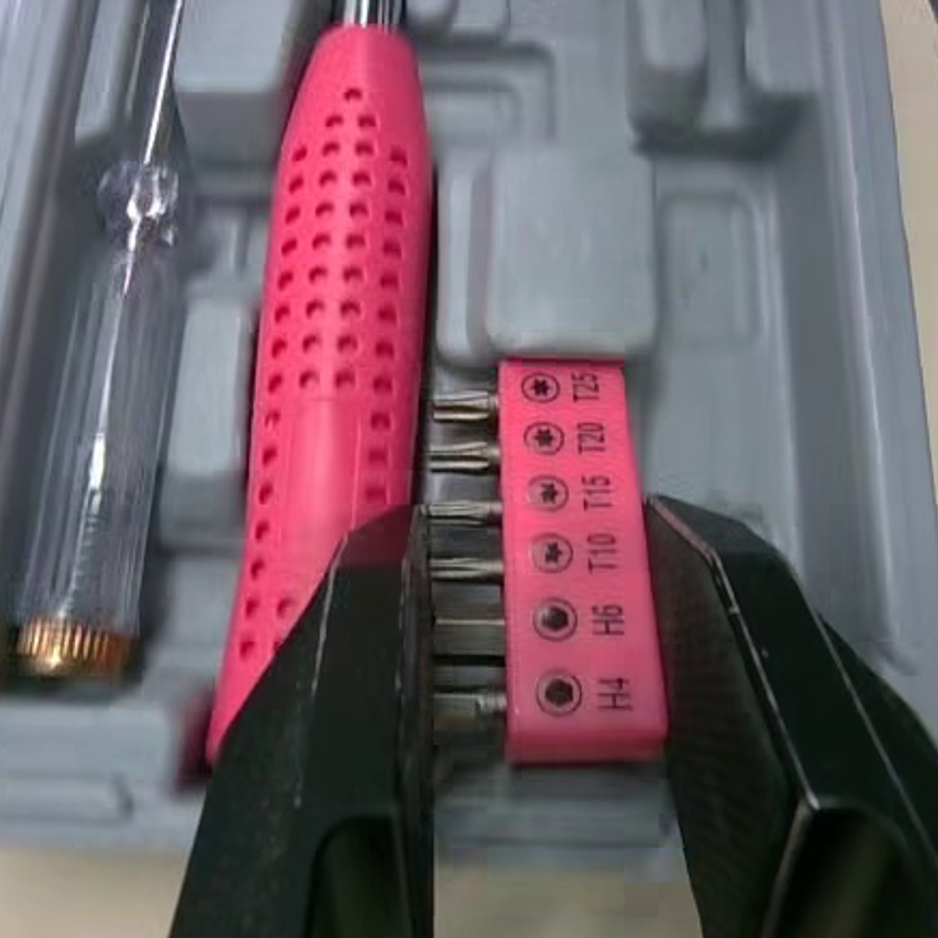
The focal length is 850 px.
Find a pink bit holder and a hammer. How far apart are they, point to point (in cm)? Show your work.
Pink bit holder: at (584, 567), depth ≈ 9.1 cm
Hammer: at (340, 365), depth ≈ 10.1 cm
Offset across the image ≈ 3.6 cm
Depth offset = 10.1 - 9.1 = 1.0 cm
Straight-line distance = √(offset across the image² + depth offset²) = √(3.6² + 1.0²) = 3.7 cm
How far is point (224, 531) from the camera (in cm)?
10.8
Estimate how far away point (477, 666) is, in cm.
9.2
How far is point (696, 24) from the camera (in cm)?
12.0
